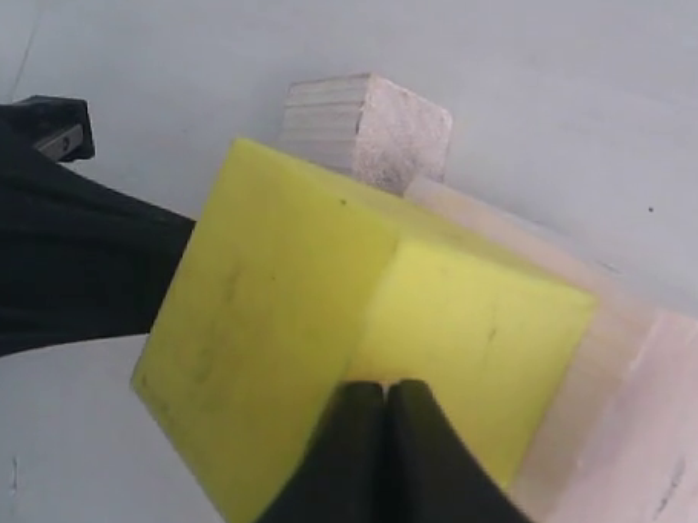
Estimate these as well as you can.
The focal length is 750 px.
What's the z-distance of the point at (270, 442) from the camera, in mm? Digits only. 130
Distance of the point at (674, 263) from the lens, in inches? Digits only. 8.9
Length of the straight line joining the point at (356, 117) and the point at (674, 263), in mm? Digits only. 119
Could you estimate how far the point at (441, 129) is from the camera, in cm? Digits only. 30.2
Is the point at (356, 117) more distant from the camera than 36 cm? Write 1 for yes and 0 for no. 0
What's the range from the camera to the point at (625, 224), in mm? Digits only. 241
